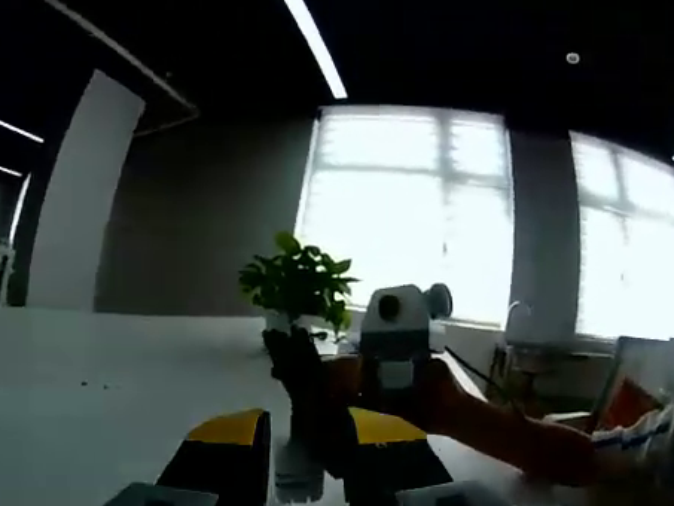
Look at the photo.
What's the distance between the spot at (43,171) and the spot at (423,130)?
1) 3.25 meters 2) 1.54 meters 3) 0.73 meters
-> 1
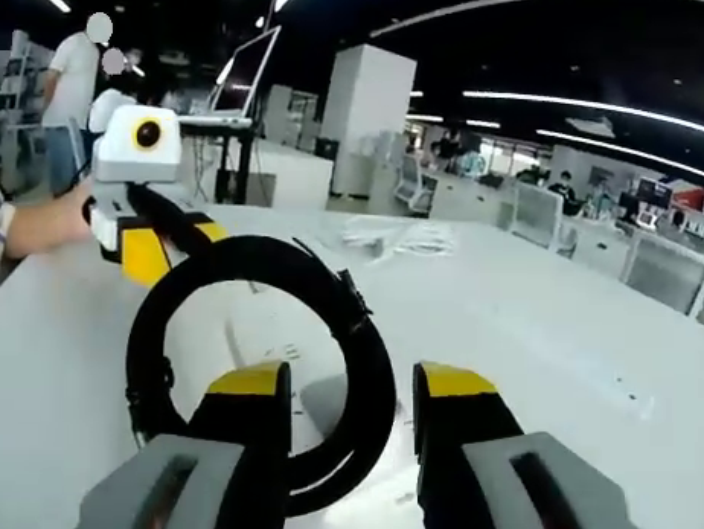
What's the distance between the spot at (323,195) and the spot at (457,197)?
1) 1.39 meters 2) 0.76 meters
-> 1
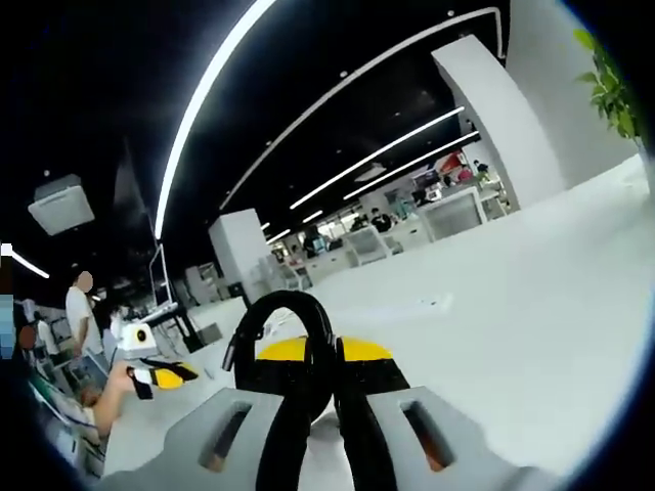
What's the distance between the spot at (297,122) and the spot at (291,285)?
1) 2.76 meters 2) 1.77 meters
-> 1
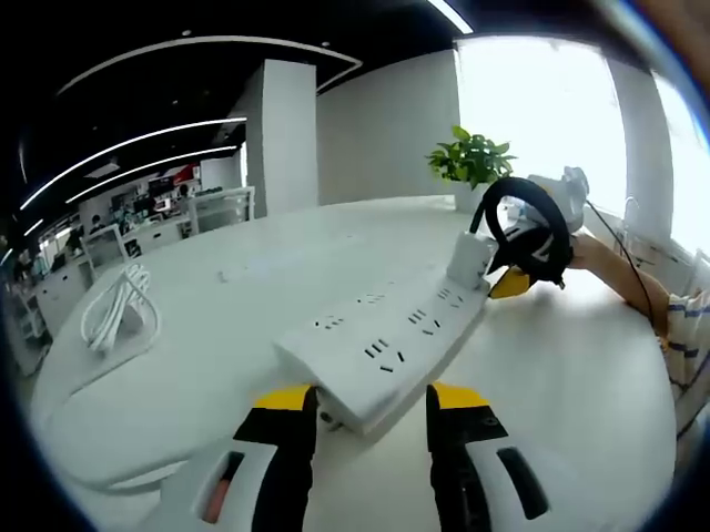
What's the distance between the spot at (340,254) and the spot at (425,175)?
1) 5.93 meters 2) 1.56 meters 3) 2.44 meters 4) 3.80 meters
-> 3
